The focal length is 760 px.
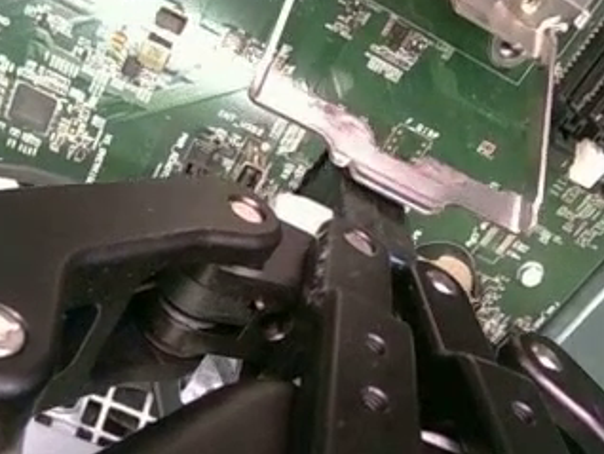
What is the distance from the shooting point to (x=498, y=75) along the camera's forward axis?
19.0 centimetres

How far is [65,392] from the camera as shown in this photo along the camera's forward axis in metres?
0.092

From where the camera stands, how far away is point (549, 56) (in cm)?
18.5

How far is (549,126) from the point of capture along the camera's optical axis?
191 millimetres

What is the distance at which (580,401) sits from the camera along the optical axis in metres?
0.111

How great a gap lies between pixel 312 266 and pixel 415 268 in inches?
0.85

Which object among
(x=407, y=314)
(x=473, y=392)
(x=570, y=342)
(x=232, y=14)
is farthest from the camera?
(x=570, y=342)

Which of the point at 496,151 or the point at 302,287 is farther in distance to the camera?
the point at 496,151

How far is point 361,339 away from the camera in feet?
0.305

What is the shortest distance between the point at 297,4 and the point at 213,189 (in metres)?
0.083

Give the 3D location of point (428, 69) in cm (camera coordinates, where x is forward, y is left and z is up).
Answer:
(19.0, -3.2, 4.0)

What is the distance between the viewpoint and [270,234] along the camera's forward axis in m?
0.117

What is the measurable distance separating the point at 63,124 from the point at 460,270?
0.382 feet

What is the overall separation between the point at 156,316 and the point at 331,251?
28mm

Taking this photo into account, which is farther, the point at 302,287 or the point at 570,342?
the point at 570,342

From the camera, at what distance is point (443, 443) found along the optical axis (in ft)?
0.308

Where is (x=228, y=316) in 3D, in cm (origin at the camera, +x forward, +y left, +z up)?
(11.1, 1.1, -1.3)
